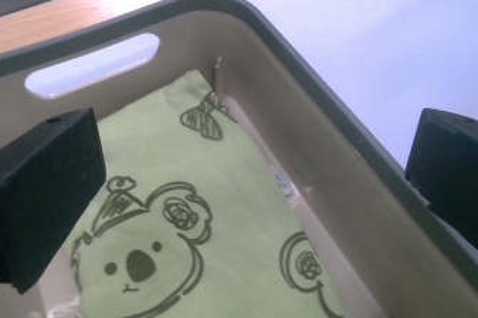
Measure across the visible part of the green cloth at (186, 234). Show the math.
True size ~ 11.4 cm
Edge pixels: (82, 291), (276, 186)
Size in the image = sqrt((276 - 82)**2 + (291 - 186)**2) = 221 px
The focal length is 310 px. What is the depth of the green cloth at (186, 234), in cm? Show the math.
Distance = focal length * true size / size in the image = 310 * 11.4 / 221 = 16.0 cm
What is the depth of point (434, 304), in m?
0.141
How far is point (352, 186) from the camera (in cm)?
16.2
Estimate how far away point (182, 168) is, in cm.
18.4
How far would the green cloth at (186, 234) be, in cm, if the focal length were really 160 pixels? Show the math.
Distance = focal length * true size / size in the image = 160 * 11.4 / 221 = 8.3 cm
